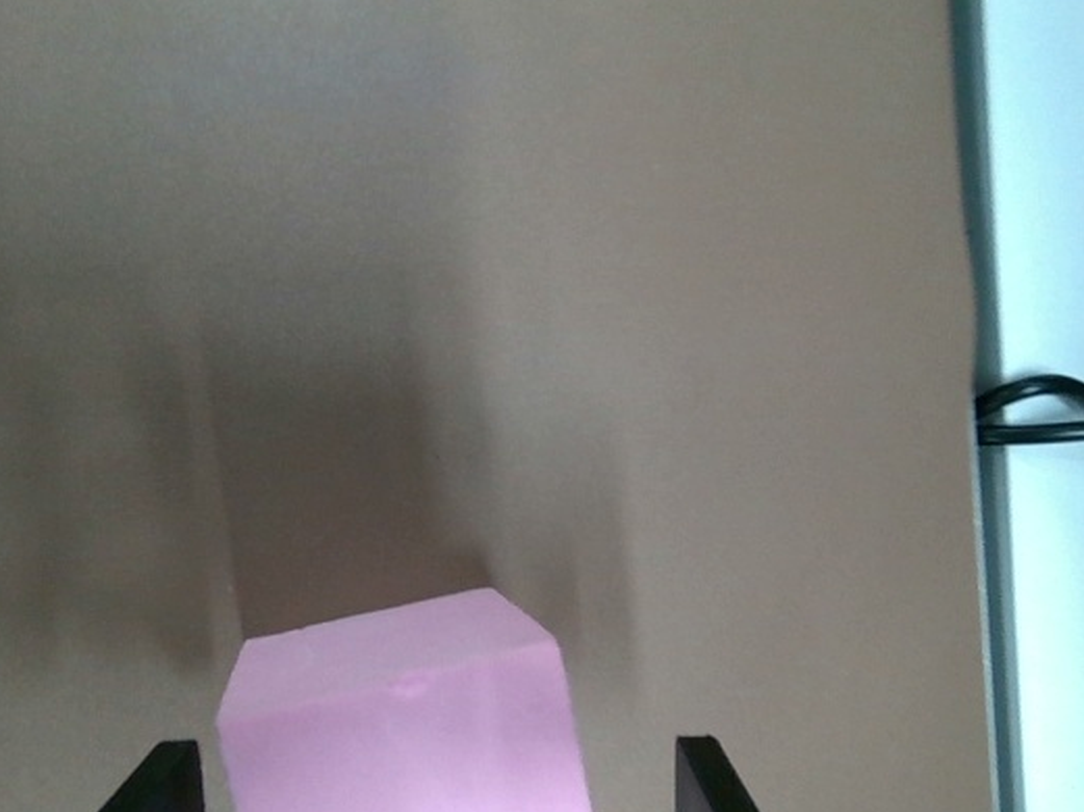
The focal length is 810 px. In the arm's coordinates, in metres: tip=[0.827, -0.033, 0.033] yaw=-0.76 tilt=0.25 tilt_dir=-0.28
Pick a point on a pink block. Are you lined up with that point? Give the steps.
Pink block: at (415, 790)
Where the gripper would land: (441, 752)
Offset right in the image ≈ -0.008 m
Offset up in the image ≈ 0.002 m
Image right, in the arm's axes = (cos(yaw), sin(yaw)) = (cos(-0.76), sin(-0.76)) = (0.725, -0.689)
Image up, in the arm's axes = (-sin(yaw), cos(yaw)) = (0.689, 0.725)
Move = offset right · image right + offset up · image up = -0.008 · (0.725, -0.689) + 0.002 · (0.689, 0.725) = (-0.004, 0.007) m
New position = tip + move = (0.827, -0.033) + (-0.004, 0.007) = (0.823, -0.026) m
Distance to move = √((-0.004)² + 0.007²) = 0.008 m
Lined up (within 0.02 m)? 0.008 < 0.02, so yes
